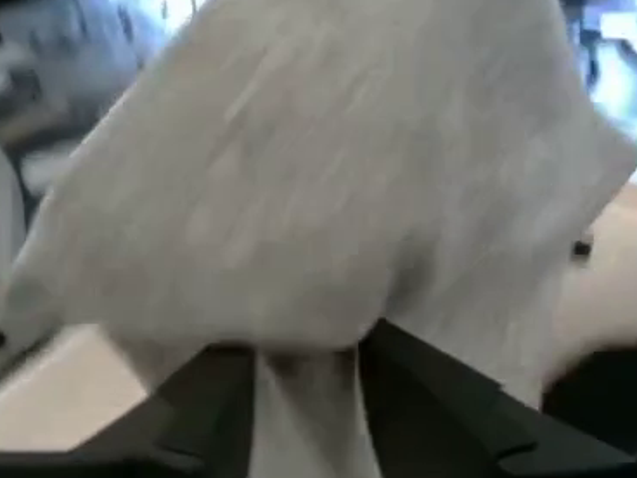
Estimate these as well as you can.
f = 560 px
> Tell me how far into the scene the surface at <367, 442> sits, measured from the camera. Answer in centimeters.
10.2 cm
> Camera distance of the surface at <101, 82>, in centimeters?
250.9 cm
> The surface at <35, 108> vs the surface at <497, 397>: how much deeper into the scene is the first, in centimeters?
227.5 cm
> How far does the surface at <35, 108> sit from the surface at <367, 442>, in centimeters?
264.5 cm
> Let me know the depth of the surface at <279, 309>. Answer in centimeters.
9.0 cm
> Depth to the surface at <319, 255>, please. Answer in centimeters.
9.1 cm
